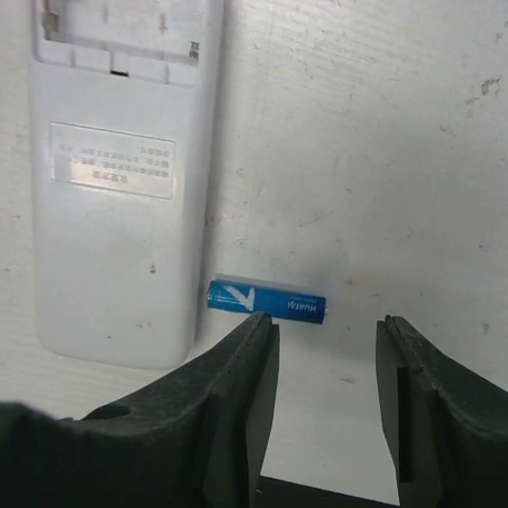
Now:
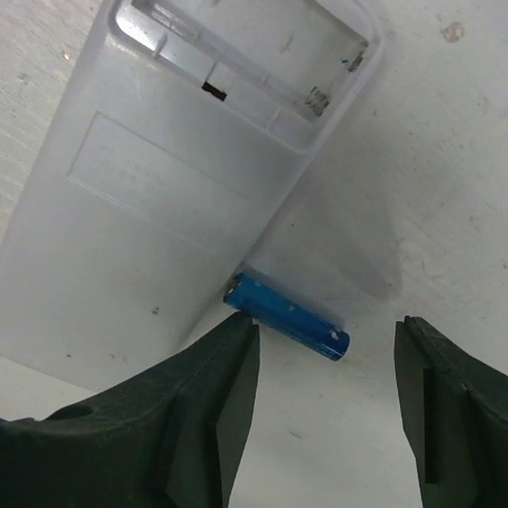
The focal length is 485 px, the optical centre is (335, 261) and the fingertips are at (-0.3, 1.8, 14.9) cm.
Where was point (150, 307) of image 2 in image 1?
[147, 267]
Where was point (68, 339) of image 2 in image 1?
[104, 322]
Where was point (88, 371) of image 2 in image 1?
[127, 350]
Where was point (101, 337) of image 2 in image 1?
[126, 310]
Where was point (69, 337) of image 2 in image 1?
[104, 319]
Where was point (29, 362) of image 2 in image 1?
[84, 355]
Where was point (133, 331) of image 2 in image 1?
[146, 296]
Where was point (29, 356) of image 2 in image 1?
[82, 348]
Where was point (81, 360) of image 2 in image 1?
[119, 339]
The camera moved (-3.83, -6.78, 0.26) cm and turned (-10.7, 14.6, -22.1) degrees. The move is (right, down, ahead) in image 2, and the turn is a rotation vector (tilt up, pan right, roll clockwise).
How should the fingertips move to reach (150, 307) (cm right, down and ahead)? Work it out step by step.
In image 1: (147, 267)
Lens distortion: small
Without the rotation = (147, 267) rotated by (10.7, -14.6, 22.1) degrees = (13, 60)
Disparity in y = 60 - 307 = -247 px
Pixels from centre = 60 - 261 = -201 px
Depth = (focal length · move down - pixels from centre · move ahead) / disparity = (485 · (-6.78) - (-201) · 0.26) / (-247) = (-3288.3 - (-52.26)) / (-247) = -3236.04 / (-247) = 13.1 cm
Right of the camera = (x - centre x) · depth / focal length = (150 - 335) · 13.1 / 485 = -5.0 cm
Down from the camera = (y - centre y) · depth / focal length = (307 - 261) · 13.1 / 485 = 1.2 cm
From the fingertips = (right, down, depth) - fingertips = (-5.0, 1.2, 13.1) - (-0.3, 1.8, 14.9) = (-4.7, -0.6, -1.8) cm
Between the fingers? maybe
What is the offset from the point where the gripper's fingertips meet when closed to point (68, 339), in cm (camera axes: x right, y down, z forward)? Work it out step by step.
In image 1: (104, 322)
Lens distortion: small
Without the rotation = (104, 322) rotated by (10.7, -14.6, 22.1) degrees = (-63, 99)
Disparity in y = 99 - 339 = -240 px
Pixels from centre = 99 - 261 = -162 px
Depth = (focal length · move down - pixels from centre · move ahead) / disparity = (485 · (-6.78) - (-162) · 0.26) / (-240) = (-3288.3 - (-42.12)) / (-240) = -3246.18 / (-240) = 13.5 cm
Right of the camera = (x - centre x) · depth / focal length = (68 - 335) · 13.5 / 485 = -7.4 cm
Down from the camera = (y - centre y) · depth / focal length = (339 - 261) · 13.5 / 485 = 2.2 cm
From the fingertips = (right, down, depth) - fingertips = (-7.4, 2.2, 13.5) - (-0.3, 1.8, 14.9) = (-7.1, 0.4, -1.4) cm
Between the fingers? no
